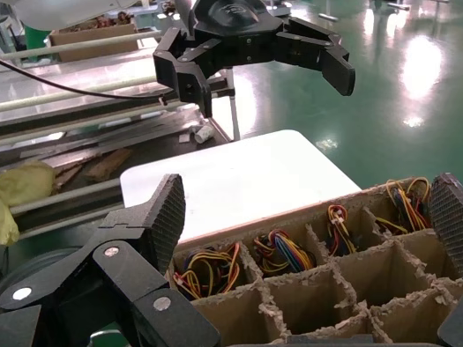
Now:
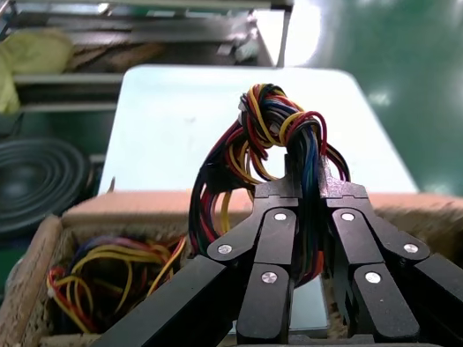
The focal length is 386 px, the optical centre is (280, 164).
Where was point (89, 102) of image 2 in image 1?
[81, 213]
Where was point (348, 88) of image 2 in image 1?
[299, 142]
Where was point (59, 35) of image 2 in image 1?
[38, 164]
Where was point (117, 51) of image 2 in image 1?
[92, 164]
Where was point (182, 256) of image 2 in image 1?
[240, 253]
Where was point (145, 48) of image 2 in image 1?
[117, 155]
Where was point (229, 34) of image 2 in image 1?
[184, 124]
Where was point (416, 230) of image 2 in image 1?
[363, 203]
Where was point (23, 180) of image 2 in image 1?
hidden
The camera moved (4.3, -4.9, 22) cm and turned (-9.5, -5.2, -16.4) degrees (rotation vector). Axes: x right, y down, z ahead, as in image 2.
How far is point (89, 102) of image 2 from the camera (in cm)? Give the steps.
Same point in image 1: (81, 213)
Lens distortion: small
Corrected for the turn = (81, 213) rotated by (9.5, 5.2, 16.4) degrees = (126, 98)
Parallax in x = 126 − 89 = 37 px
Pixels from centre = 126 − 280 = -154 px
Depth = (focal length × move right − pixels from centre × move ahead) / parallax = (386 × 4.3 − (-154) × 22) / 37 = (1659.8 − (-3388)) / 37 = 5047.8 / 37 = 136.4 cm
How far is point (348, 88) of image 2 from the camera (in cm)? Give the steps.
Same point in image 1: (299, 142)
Lens distortion: small
Corrected for the turn = (299, 142) rotated by (9.5, 5.2, 16.4) degrees = (350, 89)
Parallax in x = 350 − 348 = 2 px, too small to triangulate
Depth by eye ≈ 101.8 cm
